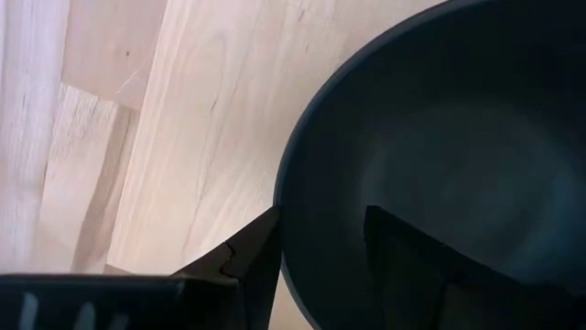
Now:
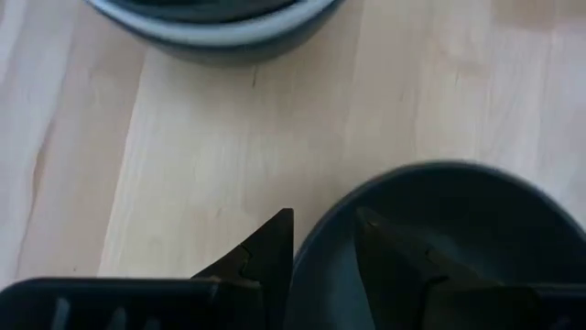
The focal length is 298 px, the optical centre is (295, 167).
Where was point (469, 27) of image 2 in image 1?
out of view
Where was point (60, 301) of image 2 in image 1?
on the gripper
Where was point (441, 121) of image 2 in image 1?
out of view
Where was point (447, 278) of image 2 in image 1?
on the gripper
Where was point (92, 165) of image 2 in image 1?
out of view
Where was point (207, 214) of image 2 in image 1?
[285, 15]
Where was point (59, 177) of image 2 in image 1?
out of view
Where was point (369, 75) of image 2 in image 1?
out of view
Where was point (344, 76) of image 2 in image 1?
out of view
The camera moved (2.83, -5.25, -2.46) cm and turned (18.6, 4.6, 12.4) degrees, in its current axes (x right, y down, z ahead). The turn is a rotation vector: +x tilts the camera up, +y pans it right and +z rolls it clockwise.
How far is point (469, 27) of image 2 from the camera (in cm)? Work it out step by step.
Same point in image 1: out of view, so can't triangulate
Depth by eye: about 21.9 cm
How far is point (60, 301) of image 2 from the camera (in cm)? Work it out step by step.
Same point in image 1: it moves with the camera, so can't triangulate
Depth by eye: about 3.5 cm
